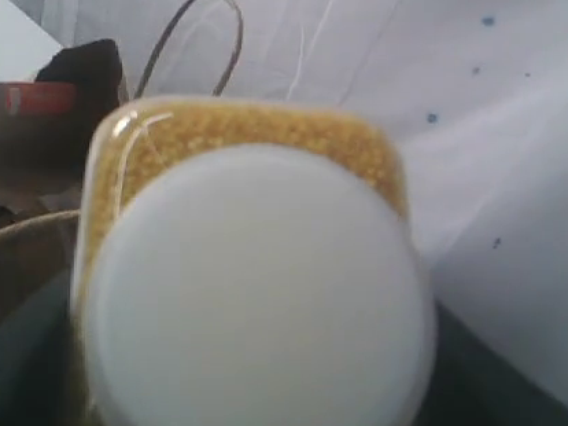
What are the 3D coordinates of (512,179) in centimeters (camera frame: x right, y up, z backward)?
(19.2, 2.9, -58.7)

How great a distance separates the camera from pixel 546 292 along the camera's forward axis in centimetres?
62.1

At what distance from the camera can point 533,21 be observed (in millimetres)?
512

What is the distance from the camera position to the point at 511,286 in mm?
640

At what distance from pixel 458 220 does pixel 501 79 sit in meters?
0.145

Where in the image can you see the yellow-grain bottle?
[246, 135]

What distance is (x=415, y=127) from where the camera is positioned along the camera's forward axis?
61.6cm

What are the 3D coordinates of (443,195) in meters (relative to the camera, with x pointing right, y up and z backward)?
(0.146, 0.017, -0.634)

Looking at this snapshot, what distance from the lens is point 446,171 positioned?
620 millimetres

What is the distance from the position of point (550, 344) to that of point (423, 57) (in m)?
0.285

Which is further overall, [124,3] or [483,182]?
[124,3]

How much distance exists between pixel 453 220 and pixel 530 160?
0.099m

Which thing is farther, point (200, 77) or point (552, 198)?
point (200, 77)

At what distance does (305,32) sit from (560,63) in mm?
227

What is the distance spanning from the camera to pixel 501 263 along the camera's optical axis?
63.3cm

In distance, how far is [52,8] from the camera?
83.7 cm

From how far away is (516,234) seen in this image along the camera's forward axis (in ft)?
2.002
